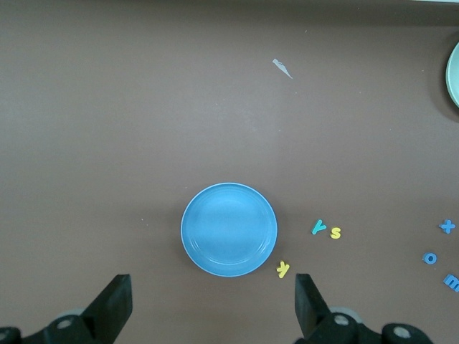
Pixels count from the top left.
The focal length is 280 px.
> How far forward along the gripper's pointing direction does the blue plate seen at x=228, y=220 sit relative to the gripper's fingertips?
418 mm
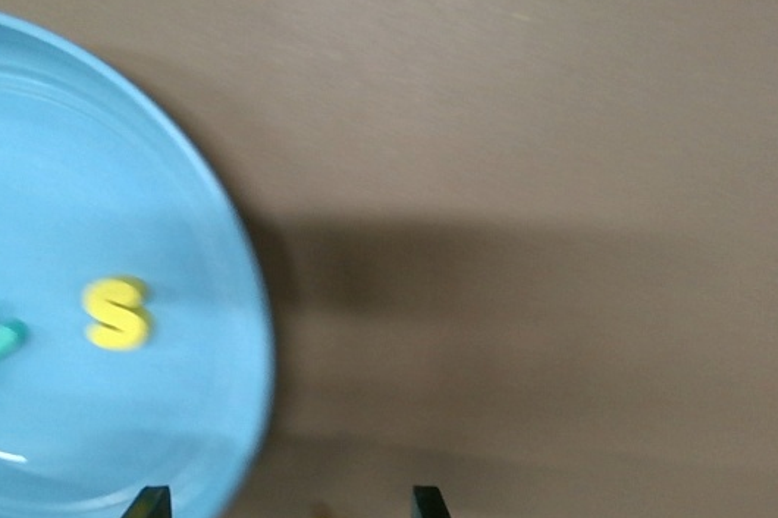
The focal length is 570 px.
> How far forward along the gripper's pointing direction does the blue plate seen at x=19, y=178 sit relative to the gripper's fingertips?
31 mm
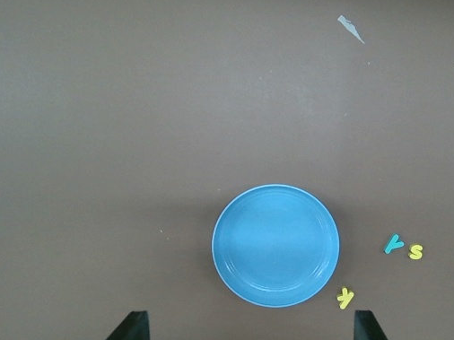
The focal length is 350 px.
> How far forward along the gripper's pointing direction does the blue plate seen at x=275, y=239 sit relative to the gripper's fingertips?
389 mm
